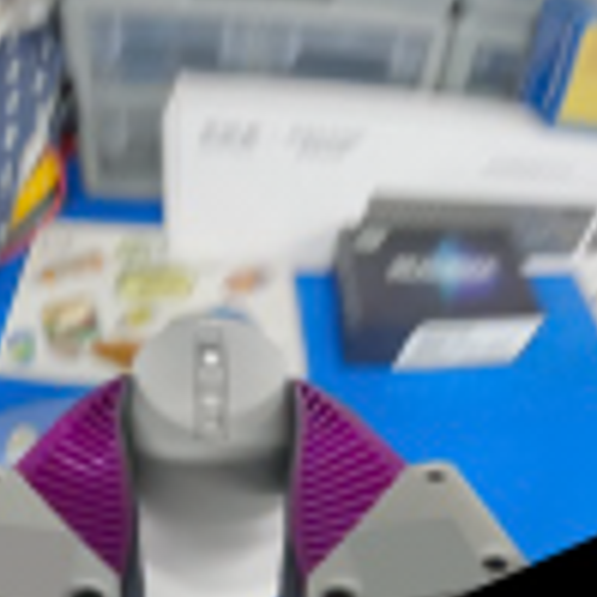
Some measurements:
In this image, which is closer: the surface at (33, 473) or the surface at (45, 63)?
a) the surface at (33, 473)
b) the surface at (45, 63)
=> a
